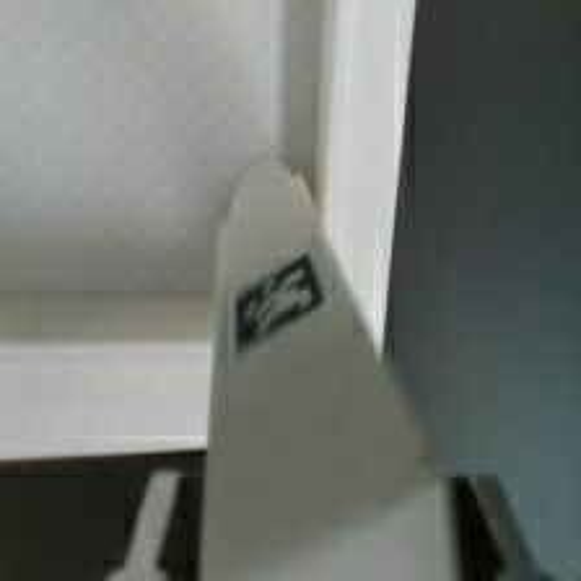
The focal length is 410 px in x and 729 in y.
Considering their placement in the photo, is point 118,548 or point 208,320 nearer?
point 208,320

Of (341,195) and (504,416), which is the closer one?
(341,195)

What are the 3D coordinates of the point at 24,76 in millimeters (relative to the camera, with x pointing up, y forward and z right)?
(44, 153, -101)

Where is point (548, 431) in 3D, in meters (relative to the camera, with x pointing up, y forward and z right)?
(-0.045, 0.226, 0.140)

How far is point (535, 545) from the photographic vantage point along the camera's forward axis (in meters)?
0.243

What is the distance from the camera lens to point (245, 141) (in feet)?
0.556

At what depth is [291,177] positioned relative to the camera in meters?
0.171

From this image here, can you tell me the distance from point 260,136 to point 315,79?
26 millimetres

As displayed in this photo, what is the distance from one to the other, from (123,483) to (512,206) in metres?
0.198

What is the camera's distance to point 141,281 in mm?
176

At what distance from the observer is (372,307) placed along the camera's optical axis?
0.163 metres

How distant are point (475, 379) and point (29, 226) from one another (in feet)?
0.686

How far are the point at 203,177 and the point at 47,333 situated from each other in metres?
0.068

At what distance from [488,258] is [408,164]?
0.168 ft

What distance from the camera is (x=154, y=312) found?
17.3cm

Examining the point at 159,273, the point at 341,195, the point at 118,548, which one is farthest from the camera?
the point at 118,548

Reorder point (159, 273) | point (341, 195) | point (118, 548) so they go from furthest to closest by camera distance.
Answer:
point (118, 548), point (159, 273), point (341, 195)

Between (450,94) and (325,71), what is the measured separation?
0.189 feet

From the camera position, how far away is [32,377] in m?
0.153

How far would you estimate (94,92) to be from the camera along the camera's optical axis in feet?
0.517

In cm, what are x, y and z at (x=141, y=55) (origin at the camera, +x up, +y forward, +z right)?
(5.0, 15.7, -5.9)

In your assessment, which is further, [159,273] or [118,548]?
[118,548]

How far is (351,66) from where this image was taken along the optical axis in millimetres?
143
